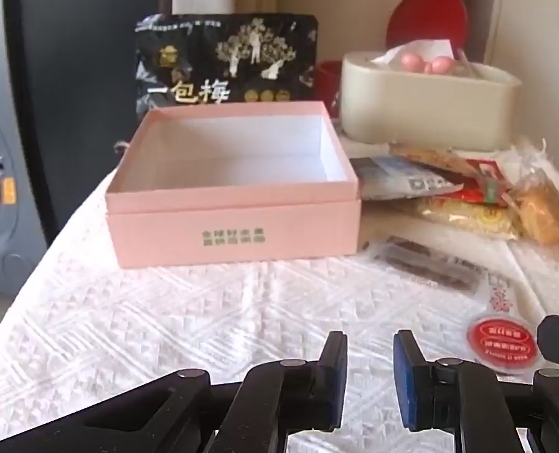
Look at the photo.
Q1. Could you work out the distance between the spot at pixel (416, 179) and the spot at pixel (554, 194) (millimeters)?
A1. 140 mm

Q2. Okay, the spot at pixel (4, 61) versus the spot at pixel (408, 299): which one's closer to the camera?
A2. The spot at pixel (408, 299)

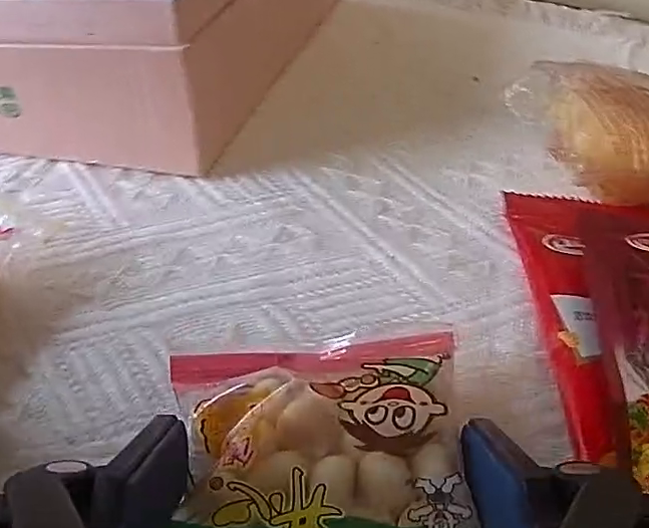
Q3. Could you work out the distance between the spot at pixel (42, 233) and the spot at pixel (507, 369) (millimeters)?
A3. 158 mm

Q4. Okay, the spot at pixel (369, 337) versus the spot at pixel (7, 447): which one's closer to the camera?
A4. The spot at pixel (7, 447)

